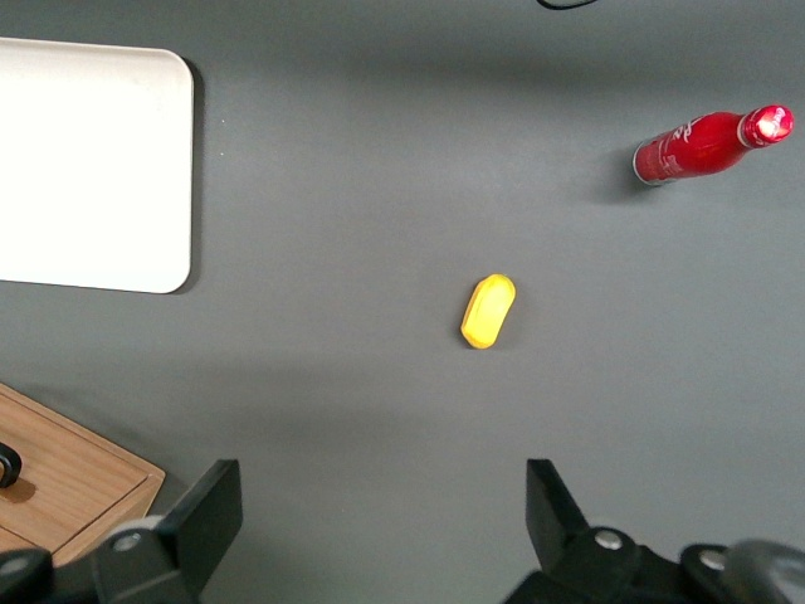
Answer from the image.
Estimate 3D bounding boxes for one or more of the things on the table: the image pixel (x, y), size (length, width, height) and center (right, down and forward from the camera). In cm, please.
1. red bottle: [713, 142], [4.3, 4.2, 18.2], [25.8, -13.6, 43.2] cm
2. yellow block: [491, 301], [8.0, 4.0, 4.3], [9.0, 0.8, 52.6] cm

